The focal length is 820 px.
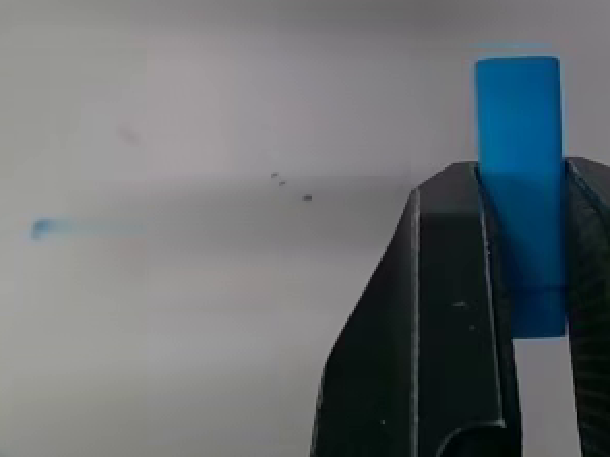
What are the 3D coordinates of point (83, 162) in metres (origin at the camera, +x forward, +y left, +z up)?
(0.159, 0.041, 0.013)

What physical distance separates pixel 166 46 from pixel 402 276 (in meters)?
0.108

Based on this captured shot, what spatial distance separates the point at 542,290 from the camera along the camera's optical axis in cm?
9.0

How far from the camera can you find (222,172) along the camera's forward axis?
6.49 inches

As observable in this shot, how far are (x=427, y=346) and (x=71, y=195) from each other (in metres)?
0.107

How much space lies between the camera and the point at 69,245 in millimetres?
156

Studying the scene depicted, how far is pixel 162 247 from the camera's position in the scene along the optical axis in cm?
15.9

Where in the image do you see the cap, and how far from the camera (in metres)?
[522, 149], 0.090 metres

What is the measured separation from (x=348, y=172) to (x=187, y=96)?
36 millimetres

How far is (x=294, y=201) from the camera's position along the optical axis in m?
0.167

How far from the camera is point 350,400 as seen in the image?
6.5 centimetres

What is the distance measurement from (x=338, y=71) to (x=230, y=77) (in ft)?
0.076

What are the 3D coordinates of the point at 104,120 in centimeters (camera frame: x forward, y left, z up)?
(16.1, 3.8, 2.1)

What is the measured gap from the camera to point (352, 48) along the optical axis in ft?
0.578

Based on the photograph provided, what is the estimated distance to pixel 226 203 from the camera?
0.538 feet
